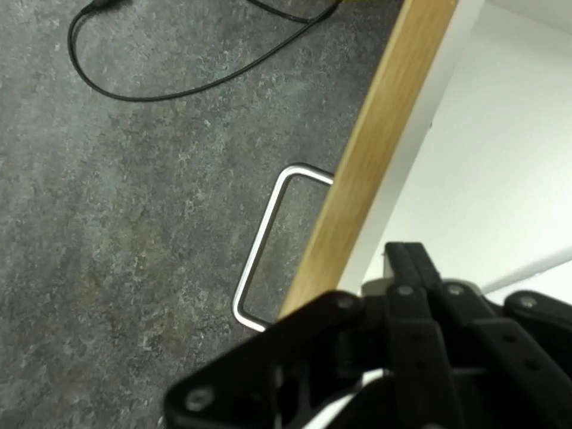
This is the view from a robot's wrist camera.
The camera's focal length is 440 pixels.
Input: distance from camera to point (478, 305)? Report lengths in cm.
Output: 11.6 centimetres
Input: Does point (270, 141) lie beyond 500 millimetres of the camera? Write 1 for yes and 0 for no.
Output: 1
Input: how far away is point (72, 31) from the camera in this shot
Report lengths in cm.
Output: 110.1 centimetres
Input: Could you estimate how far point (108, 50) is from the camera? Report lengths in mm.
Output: 1094 millimetres
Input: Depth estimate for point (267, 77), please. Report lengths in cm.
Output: 103.0 centimetres
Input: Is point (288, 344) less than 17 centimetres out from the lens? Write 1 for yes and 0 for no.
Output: 1
